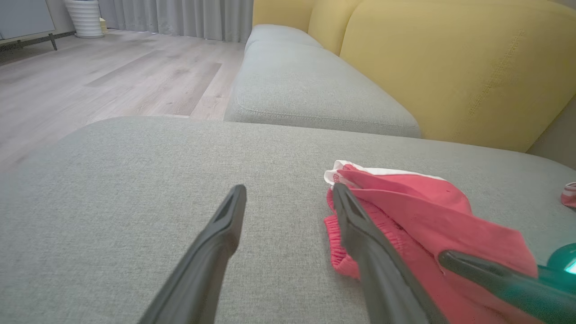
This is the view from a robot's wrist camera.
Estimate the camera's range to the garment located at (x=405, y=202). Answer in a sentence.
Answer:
In camera coordinates, the garment located at (x=405, y=202) has a depth of 5.9 inches.
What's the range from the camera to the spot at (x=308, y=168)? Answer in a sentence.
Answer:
The camera sees the spot at (x=308, y=168) at a depth of 11.5 inches.
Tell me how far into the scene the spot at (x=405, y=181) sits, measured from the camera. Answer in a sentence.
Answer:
The camera depth at the spot at (x=405, y=181) is 8.9 inches.
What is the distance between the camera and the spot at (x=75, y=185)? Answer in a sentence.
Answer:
The camera is separated from the spot at (x=75, y=185) by 9.0 inches.
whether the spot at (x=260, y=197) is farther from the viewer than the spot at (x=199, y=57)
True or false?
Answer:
False
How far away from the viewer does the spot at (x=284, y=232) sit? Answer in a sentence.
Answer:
The camera is separated from the spot at (x=284, y=232) by 8.2 inches.
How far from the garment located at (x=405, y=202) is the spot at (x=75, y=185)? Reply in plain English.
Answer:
Straight-line distance, the spot at (x=75, y=185) to the garment located at (x=405, y=202): 12.6 inches.
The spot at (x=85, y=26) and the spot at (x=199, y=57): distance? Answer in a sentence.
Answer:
distance from the spot at (x=85, y=26) to the spot at (x=199, y=57) is roughly 56.7 inches
